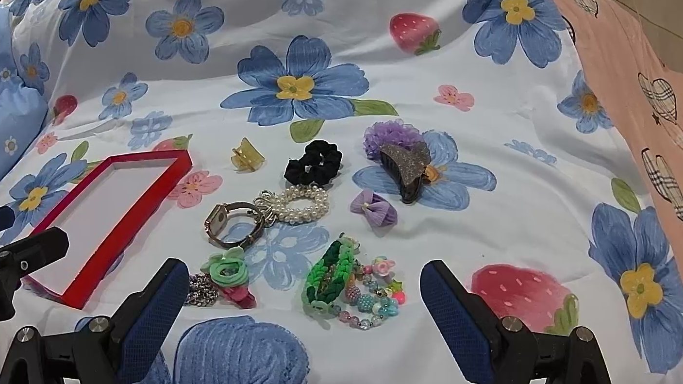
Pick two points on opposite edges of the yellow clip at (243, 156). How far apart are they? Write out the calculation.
Real size ≈ 4.2 cm
Opposite edges: (235, 147), (256, 170)
Size in the image = √((256 - 235)² + (170 - 147)²) = 31 px
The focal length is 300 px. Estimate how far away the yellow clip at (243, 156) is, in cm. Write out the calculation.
Depth = focal length × real size / size in the image = 300 × 4.2 / 31 = 40.6 cm
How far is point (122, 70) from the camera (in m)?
0.606
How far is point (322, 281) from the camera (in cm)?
24.3
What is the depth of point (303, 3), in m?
0.565
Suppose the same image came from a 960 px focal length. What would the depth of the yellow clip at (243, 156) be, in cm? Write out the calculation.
Depth = focal length × real size / size in the image = 960 × 4.2 / 31 = 130.1 cm
